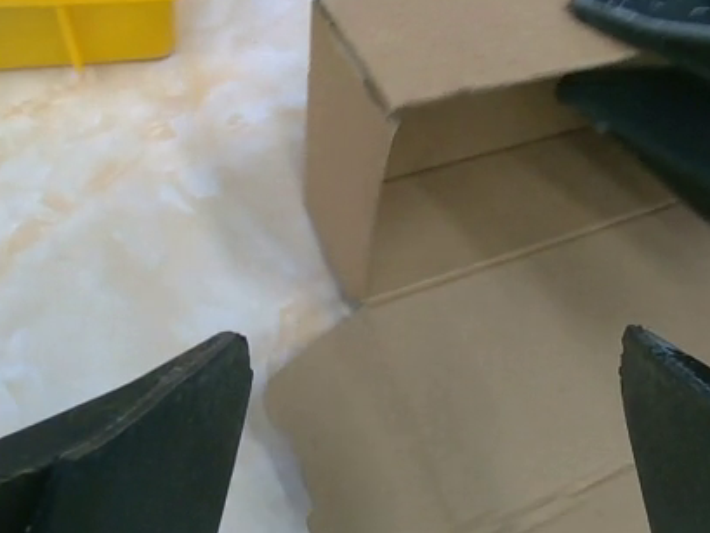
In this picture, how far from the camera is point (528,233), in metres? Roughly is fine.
Somewhere near 0.28 m.

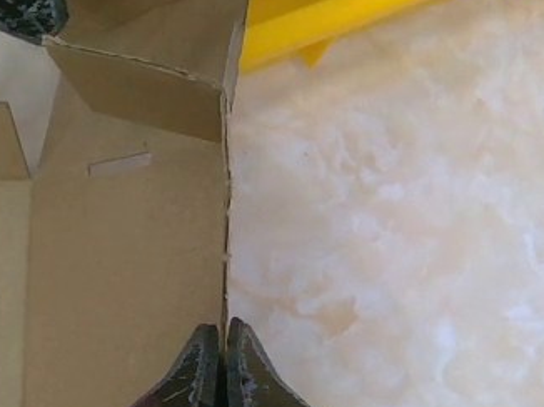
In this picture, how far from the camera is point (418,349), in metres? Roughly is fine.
Somewhere near 0.30 m.

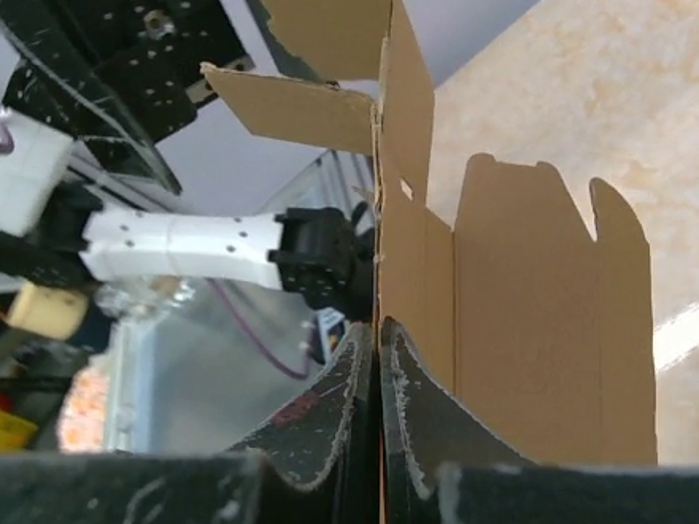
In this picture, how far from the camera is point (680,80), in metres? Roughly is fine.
Somewhere near 0.57 m.

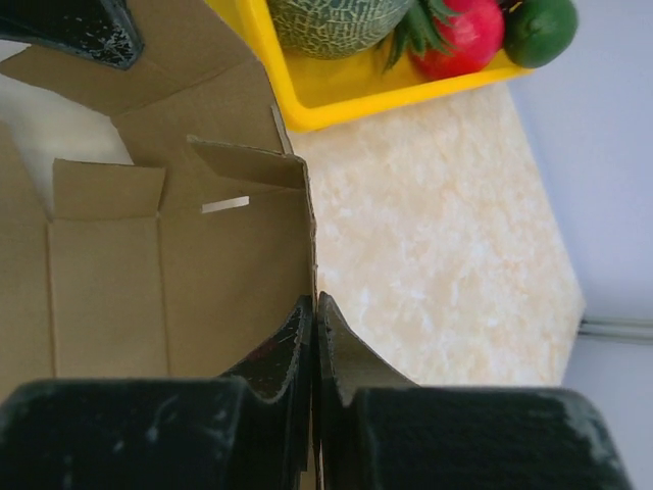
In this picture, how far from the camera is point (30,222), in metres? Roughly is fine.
Somewhere near 0.18 m.

